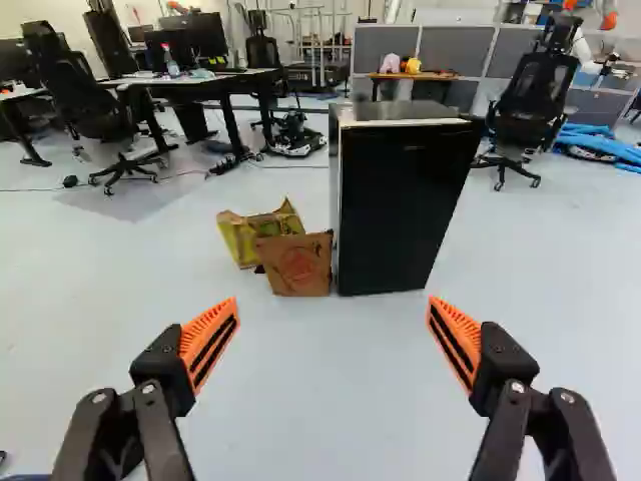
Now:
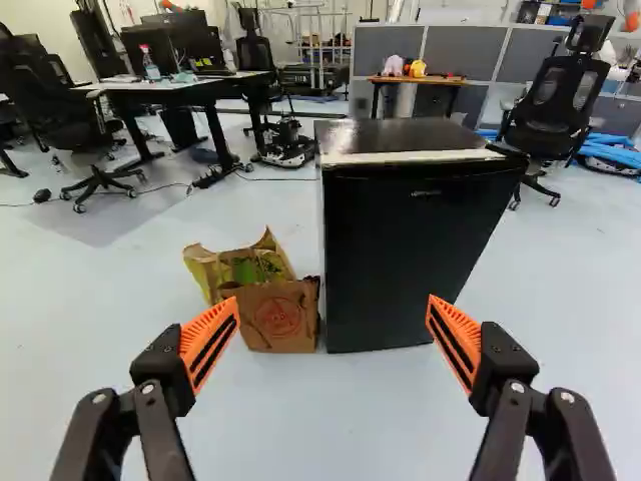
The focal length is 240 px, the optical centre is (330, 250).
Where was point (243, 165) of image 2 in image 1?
[254, 155]
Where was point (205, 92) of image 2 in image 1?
[224, 86]
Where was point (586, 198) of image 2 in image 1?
[565, 181]
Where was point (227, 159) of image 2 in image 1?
[239, 150]
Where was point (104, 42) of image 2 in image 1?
[117, 41]
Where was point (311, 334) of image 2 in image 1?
[326, 279]
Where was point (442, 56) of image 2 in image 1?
[436, 54]
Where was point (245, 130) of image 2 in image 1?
[253, 125]
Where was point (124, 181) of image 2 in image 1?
[148, 168]
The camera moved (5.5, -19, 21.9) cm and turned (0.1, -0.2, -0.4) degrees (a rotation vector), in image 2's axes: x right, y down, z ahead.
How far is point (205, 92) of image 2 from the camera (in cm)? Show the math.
In image 1: (224, 86)
Lens distortion: small
With the camera's turn undone = (224, 86) rotated by (-0.1, 0.2, 0.4) degrees = (226, 86)
Parallax in x = 226 - 205 = 21 px
Pixels from centre = 226 - 330 = -104 px
Depth = (focal length × move right - pixels from centre × move ahead) / parallax = (240 × 5.5 - (-104) × 21.9) / 21 = (1320 - (-2277.6)) / 21 = 3597.6 / 21 = 171.3 cm
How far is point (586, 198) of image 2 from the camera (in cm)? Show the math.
In image 1: (565, 181)
Lens distortion: too large to triangulate
Depth ≈ 197.7 cm
